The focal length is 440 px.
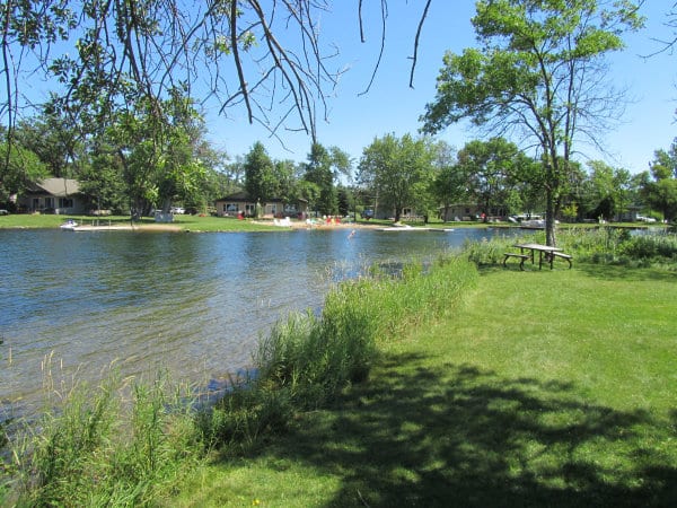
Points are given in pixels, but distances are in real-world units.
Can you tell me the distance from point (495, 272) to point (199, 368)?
10954 mm

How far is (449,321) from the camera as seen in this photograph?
9.06 meters

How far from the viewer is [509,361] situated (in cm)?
650

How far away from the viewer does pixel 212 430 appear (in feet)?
15.8

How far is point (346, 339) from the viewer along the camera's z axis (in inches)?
269

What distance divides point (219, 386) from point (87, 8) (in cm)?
559

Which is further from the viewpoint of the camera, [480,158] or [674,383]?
[480,158]

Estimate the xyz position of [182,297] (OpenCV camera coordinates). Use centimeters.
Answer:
(-518, 144, 1449)

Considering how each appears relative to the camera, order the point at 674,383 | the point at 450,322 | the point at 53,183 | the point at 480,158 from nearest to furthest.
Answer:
the point at 674,383 < the point at 450,322 < the point at 480,158 < the point at 53,183

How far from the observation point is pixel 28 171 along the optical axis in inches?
128

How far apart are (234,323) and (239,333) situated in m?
1.01

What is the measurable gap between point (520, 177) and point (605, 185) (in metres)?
3.41

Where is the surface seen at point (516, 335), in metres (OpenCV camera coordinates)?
(3.16, 1.46, 7.78)

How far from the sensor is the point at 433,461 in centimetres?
411

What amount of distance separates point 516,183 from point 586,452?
46.1 feet

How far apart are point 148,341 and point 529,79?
50.8 feet

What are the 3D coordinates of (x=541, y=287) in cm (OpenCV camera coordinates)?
(565, 93, 1220)

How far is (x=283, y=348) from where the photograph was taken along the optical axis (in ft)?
22.7

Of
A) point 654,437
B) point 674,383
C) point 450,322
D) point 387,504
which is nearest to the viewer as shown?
point 387,504

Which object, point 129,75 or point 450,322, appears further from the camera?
point 450,322

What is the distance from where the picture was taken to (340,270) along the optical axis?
2053 centimetres

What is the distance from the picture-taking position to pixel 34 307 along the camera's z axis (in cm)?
1284

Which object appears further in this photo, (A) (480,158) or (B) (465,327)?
(A) (480,158)
